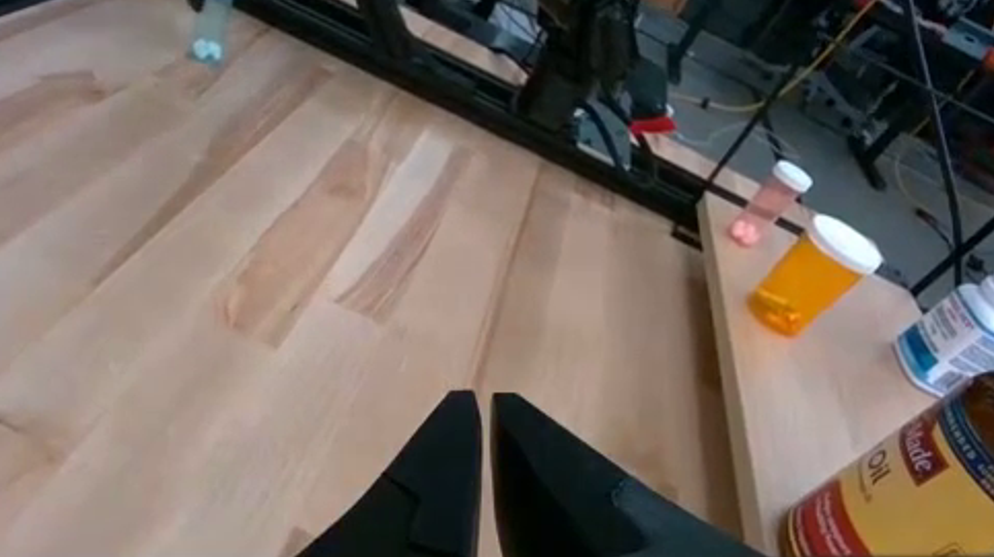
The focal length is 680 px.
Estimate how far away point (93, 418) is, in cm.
26.7
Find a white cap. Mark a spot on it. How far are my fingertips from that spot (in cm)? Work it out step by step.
Where the fingertips would meet: pixel (501, 430), depth: about 10.9 cm
White cap: pixel (834, 237), depth: about 39.2 cm
Forward = object depth - fingertip depth = 39.2 - 10.9 = 28.3 cm
Right of the fingertips: about 22.3 cm
Down from the fingertips: about -6.5 cm
Total distance = sqrt(forward^2 + right^2 + down^2) = sqrt(28.3^2 + 22.3^2 + (-6.5)^2) = 36.6 cm
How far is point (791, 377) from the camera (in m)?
0.39
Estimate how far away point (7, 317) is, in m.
0.28
